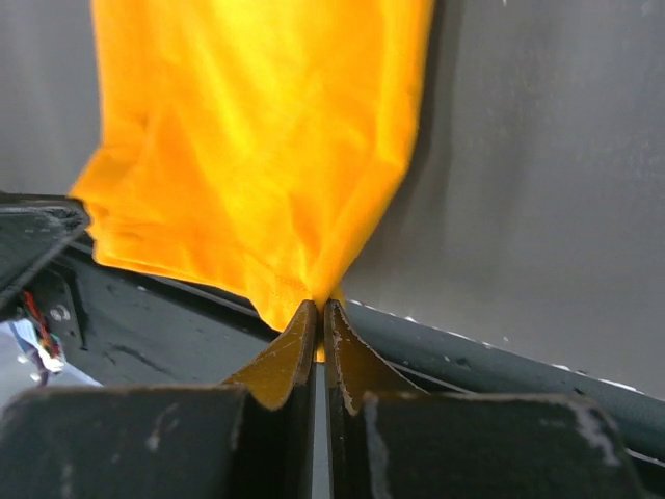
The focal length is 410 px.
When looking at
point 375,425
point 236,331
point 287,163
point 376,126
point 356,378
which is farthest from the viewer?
point 236,331

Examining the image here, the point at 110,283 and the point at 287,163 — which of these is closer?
the point at 287,163

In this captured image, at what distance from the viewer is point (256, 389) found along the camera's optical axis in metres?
0.072

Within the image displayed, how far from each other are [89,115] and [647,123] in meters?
0.278

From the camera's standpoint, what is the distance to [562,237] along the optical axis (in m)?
0.137

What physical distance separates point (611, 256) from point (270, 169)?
0.131 metres

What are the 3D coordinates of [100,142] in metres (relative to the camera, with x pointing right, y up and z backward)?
(-0.144, 0.068, -0.251)

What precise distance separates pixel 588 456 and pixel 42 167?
0.364 metres

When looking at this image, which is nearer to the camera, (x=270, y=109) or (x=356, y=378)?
(x=356, y=378)

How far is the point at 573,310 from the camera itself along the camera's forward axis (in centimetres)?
14.3

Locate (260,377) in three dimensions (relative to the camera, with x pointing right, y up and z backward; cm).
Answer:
(-1.4, -2.4, -7.9)

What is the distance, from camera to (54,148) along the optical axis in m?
0.280

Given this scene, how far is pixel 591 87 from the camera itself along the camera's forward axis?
0.119 metres

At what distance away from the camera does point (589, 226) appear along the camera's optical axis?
0.131 m

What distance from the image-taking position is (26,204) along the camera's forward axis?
17.6cm

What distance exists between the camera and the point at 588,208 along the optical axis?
5.12 inches

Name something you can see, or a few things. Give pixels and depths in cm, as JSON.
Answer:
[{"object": "orange t-shirt", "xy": [260, 135], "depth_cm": 17.4}]

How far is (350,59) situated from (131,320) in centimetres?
24.8
